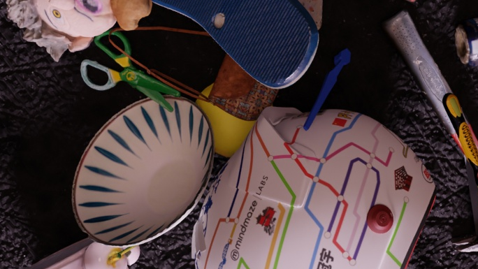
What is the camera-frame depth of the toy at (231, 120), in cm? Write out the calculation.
Edges: (195, 101), (273, 101)
Real size parallel to the image plane ~ 9.0 cm
Size in the image = 273 - 195 = 78 px
Focal length ~ 640 px
Distance = focal length * real size / size in the image = 640 * 9.0 / 78 = 73.8 cm
